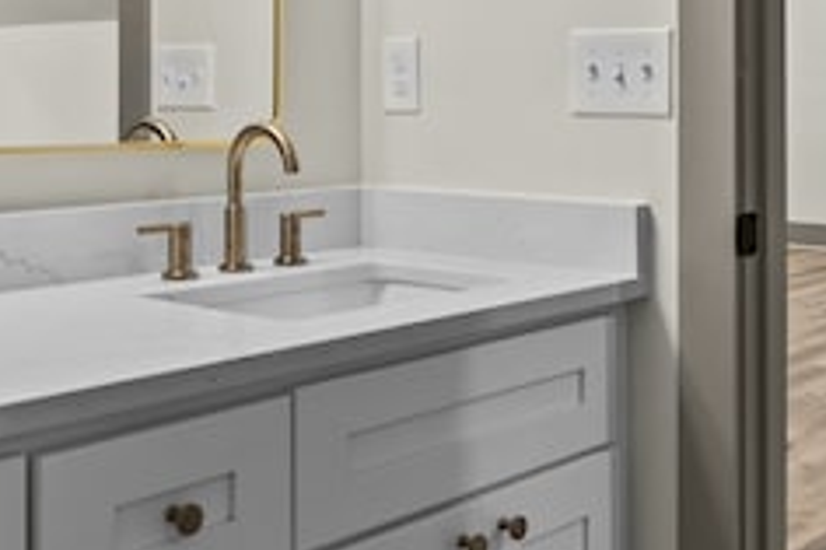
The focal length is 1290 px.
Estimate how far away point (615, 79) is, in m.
1.815
